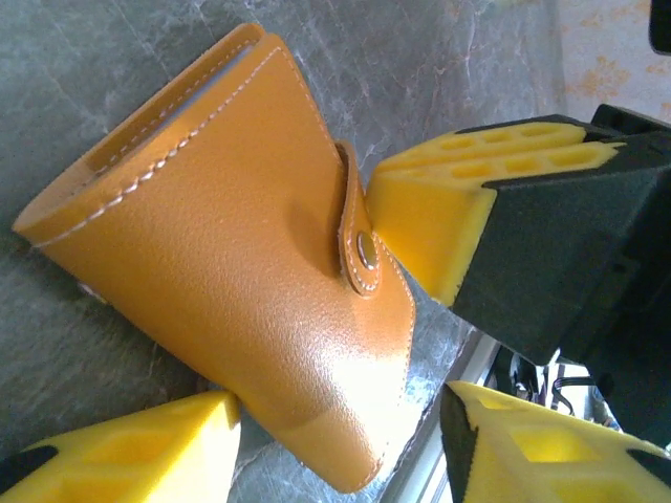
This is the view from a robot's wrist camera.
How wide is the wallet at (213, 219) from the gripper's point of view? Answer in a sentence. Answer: The wallet at (213, 219) is roughly 9.5 centimeters across.
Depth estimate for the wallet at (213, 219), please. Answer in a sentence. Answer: From the viewpoint of this photo, the wallet at (213, 219) is 7.5 centimeters away.
